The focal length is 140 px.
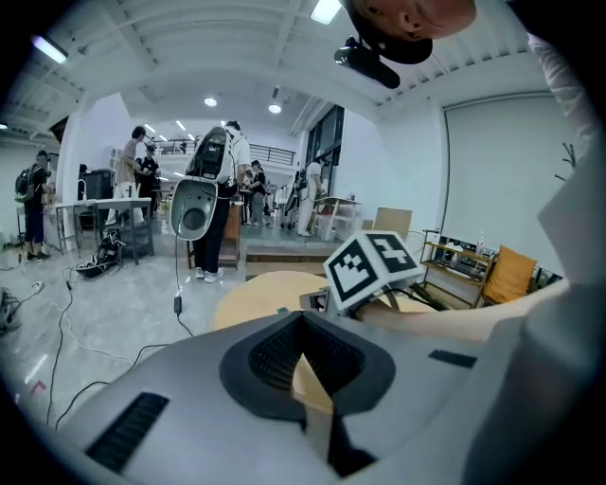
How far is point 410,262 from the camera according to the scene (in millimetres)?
135

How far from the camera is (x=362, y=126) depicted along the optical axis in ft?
7.795

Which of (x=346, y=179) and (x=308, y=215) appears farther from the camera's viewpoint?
(x=346, y=179)

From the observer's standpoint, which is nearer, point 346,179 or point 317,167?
point 317,167

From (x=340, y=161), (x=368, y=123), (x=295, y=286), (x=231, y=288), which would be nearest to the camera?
(x=295, y=286)

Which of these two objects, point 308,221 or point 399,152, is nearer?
point 399,152

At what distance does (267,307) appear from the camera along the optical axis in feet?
1.356

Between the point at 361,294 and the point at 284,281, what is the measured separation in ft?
1.591

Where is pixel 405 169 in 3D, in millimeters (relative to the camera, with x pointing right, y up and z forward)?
(1485, 1044, 1646)

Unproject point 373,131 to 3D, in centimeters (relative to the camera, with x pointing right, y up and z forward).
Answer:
(135.3, 208.6, 212.3)

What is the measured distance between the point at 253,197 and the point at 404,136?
309.0cm

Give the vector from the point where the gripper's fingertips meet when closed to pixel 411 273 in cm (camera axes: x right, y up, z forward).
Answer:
(10.6, 2.1, 1.5)

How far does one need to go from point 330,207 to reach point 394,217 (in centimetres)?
140.2

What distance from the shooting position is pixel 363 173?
2481 millimetres

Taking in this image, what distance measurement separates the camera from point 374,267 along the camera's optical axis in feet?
0.427

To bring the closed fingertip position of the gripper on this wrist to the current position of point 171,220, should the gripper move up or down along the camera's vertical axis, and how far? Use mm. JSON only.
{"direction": "up", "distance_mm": 208}

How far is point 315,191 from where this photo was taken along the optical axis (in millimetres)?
2508

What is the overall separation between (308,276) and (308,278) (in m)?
0.029

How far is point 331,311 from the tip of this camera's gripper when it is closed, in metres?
0.076

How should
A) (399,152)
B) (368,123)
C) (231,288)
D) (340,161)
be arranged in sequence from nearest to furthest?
(231,288) < (399,152) < (368,123) < (340,161)

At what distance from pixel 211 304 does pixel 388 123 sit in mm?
3397

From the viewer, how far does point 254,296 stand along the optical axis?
0.461 m

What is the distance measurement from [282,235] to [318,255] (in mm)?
838

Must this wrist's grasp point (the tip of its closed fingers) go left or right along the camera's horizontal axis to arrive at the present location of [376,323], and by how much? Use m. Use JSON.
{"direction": "right", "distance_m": 0.076}

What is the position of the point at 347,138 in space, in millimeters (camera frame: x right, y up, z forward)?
(1081, 2451, 2876)

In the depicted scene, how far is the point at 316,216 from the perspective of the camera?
312.6 cm

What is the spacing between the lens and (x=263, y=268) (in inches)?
58.67
